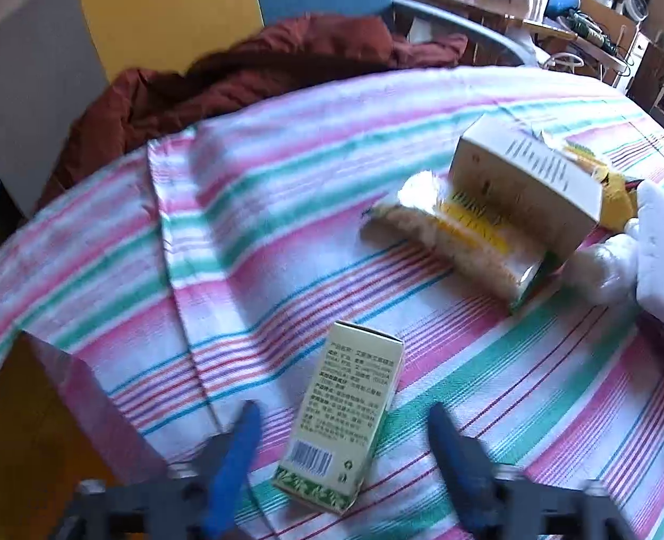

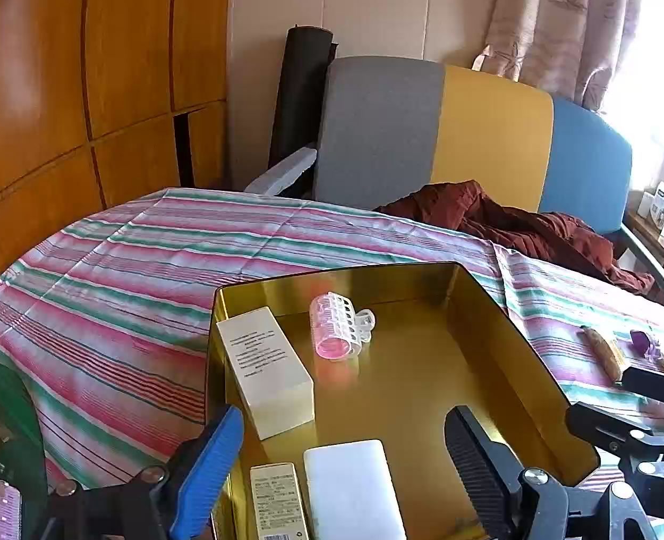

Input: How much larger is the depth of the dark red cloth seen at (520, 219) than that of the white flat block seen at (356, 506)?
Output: 18.0 inches
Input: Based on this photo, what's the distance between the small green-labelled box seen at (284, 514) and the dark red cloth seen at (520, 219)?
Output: 27.5 inches
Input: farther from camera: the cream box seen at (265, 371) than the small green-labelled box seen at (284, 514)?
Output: yes
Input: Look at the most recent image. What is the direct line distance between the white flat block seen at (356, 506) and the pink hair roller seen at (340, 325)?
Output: 6.6 inches
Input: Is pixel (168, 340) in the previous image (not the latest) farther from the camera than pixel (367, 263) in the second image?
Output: no
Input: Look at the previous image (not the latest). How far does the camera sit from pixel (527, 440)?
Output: 4.9 inches
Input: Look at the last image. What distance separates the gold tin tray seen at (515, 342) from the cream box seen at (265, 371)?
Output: 9.1 inches
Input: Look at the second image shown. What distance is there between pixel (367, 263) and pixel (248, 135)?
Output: 46.7 inches
